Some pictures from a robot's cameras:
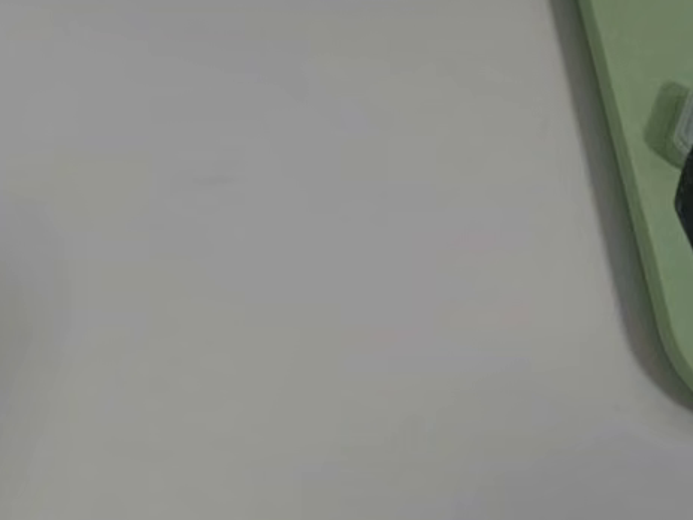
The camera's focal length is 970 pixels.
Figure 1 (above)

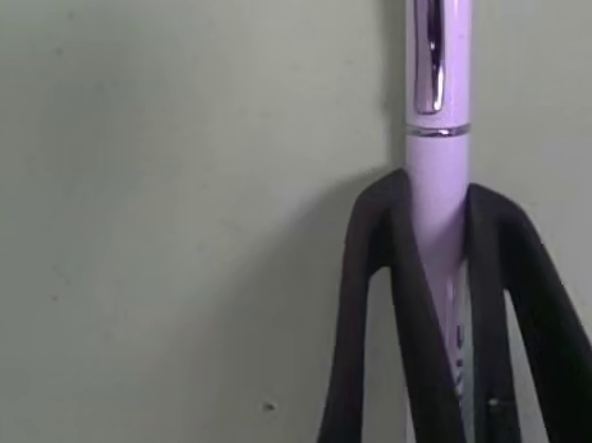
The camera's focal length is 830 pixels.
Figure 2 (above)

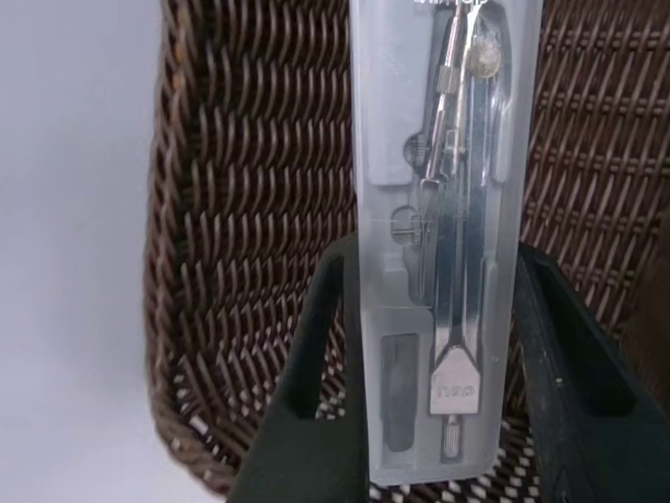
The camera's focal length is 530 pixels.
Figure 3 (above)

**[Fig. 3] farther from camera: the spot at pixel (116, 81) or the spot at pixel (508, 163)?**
The spot at pixel (116, 81).

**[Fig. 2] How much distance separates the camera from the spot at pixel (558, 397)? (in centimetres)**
About 8.6 cm.

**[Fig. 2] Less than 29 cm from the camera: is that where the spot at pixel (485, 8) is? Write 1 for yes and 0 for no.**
1

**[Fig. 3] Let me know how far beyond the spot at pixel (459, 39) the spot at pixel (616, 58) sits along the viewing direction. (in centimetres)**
About 5.7 cm.

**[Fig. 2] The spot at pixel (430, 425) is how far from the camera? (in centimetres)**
About 8.0 cm.

